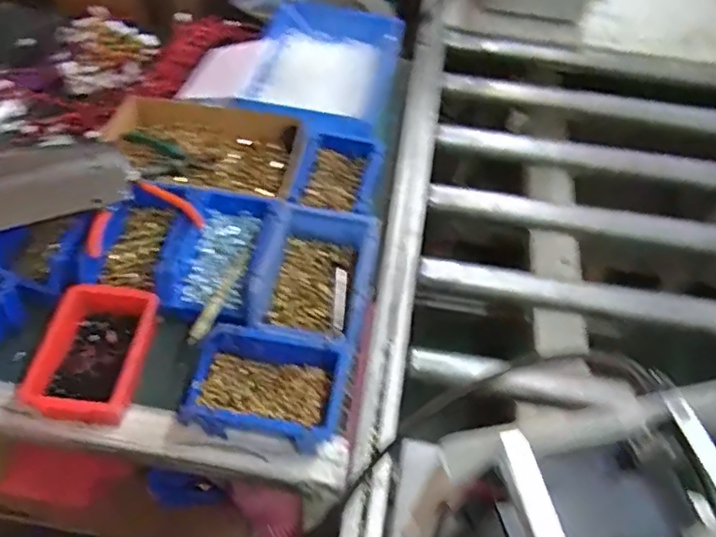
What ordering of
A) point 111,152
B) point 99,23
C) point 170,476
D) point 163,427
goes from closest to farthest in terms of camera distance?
point 163,427 < point 111,152 < point 170,476 < point 99,23

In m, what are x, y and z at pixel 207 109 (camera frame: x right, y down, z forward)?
(-0.220, -0.231, 0.875)

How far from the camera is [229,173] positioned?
0.838 meters

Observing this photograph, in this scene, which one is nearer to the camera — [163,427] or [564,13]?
[163,427]

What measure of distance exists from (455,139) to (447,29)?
12.18 inches

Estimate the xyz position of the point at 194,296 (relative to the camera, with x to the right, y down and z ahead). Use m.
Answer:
(-0.191, 0.033, 0.700)

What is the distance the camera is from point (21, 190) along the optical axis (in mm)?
699

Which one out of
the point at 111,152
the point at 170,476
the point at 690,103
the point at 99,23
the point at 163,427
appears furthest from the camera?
the point at 690,103

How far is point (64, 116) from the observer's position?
88.8 centimetres

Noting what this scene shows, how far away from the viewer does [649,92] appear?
1.155m

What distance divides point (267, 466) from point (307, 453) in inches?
1.69

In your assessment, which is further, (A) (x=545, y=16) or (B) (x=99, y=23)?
(A) (x=545, y=16)

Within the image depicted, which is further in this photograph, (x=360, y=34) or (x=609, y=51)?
(x=609, y=51)

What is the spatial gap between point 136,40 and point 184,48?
0.359 feet

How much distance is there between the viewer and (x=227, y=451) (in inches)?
24.71

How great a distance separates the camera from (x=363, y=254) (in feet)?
2.284

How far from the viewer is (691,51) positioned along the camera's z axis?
1.181 meters

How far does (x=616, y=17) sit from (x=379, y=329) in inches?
34.63

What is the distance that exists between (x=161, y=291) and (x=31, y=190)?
7.87 inches

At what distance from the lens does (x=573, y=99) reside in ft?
3.794

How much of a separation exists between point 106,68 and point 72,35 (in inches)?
4.96

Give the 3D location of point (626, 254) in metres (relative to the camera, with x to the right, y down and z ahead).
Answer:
(0.672, -0.036, 1.501)

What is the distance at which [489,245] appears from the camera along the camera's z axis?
1333mm
